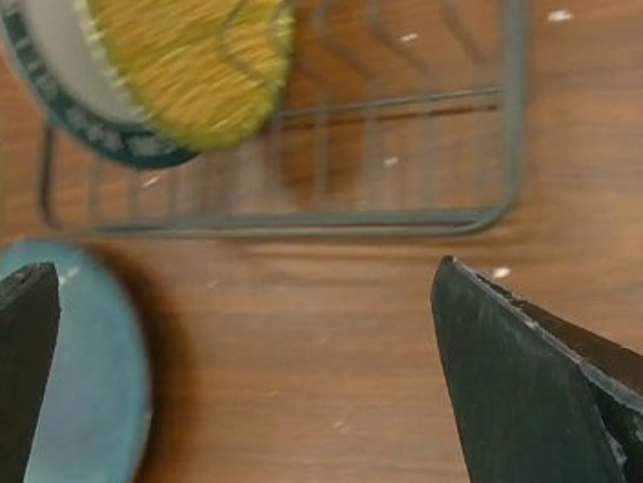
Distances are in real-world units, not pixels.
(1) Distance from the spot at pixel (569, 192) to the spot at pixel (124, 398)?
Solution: roughly 29.4 centimetres
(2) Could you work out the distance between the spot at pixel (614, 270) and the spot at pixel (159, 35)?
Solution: roughly 24.8 centimetres
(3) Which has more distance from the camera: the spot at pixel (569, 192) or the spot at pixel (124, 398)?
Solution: the spot at pixel (124, 398)
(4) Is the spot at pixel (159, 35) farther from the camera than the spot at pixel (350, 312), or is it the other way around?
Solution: the spot at pixel (350, 312)
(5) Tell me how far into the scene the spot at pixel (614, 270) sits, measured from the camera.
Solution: roughly 36.1 centimetres
